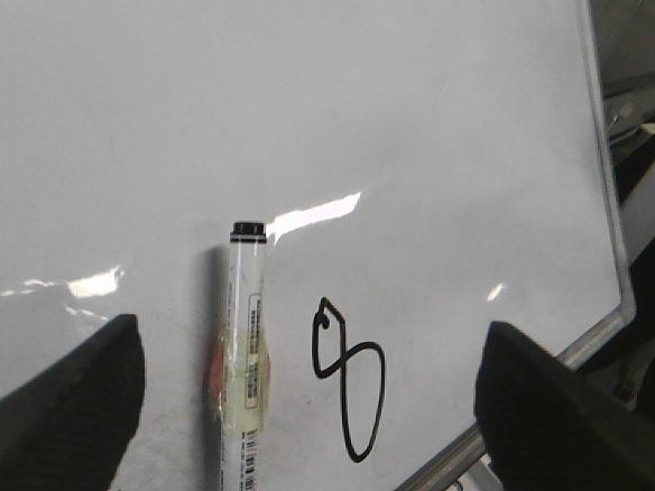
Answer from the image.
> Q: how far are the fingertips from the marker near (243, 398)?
The Euclidean distance from the gripper fingertips to the marker near (243, 398) is 4.0 in.
